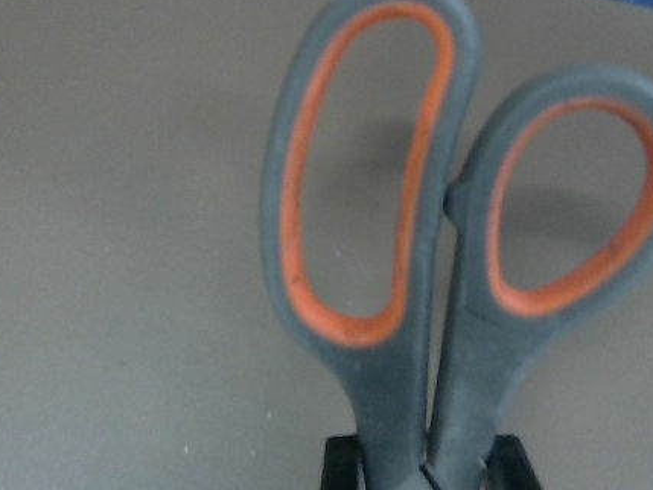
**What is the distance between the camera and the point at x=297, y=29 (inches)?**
6.4 in

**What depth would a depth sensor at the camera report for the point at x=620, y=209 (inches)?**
6.8 in

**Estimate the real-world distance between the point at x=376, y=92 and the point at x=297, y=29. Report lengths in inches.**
0.9 in

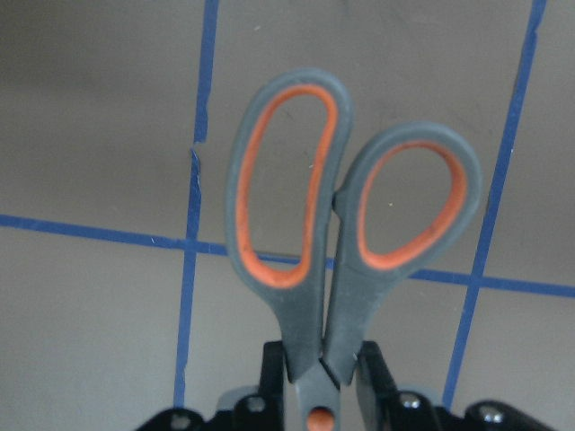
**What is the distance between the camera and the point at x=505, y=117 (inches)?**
12.7 in

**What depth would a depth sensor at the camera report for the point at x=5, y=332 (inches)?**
14.2 in

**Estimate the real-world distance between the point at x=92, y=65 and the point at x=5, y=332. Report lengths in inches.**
9.5 in

